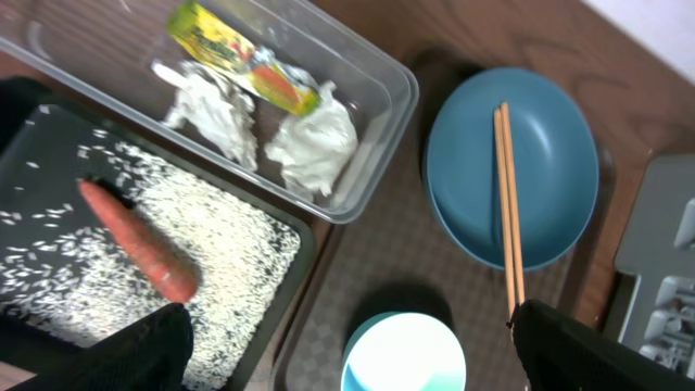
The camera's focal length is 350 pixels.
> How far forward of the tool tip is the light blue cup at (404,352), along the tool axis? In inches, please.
7.1 in from the fingertips.
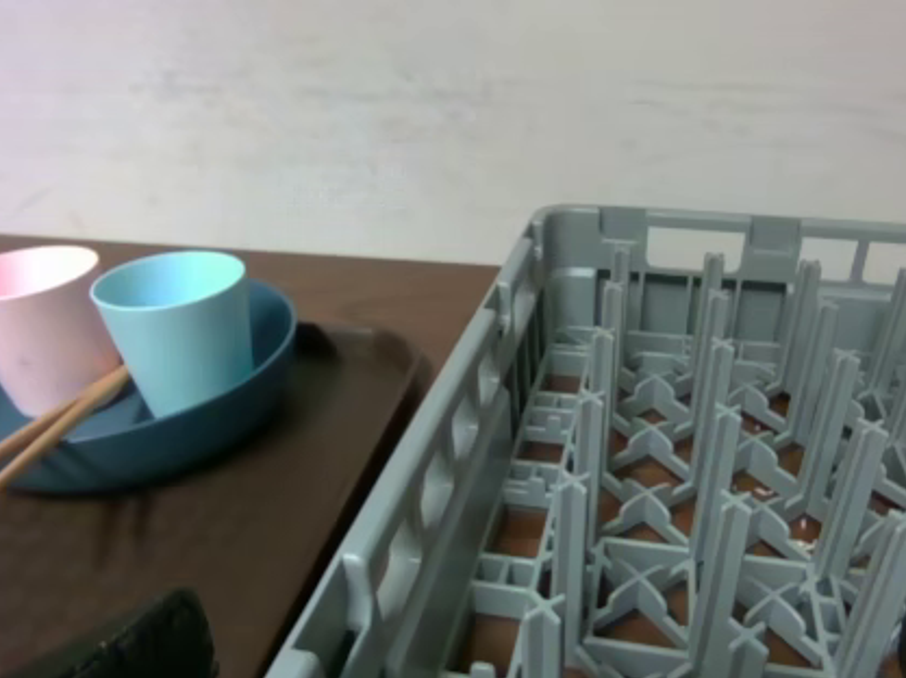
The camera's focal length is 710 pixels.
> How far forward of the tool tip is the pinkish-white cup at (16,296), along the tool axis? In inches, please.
10.6 in from the fingertips.
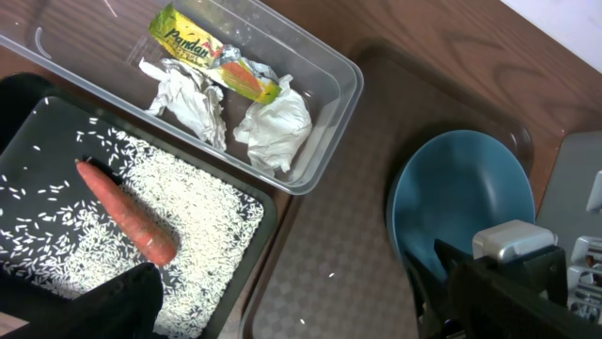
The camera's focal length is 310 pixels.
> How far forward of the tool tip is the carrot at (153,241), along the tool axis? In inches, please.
6.4 in from the fingertips.
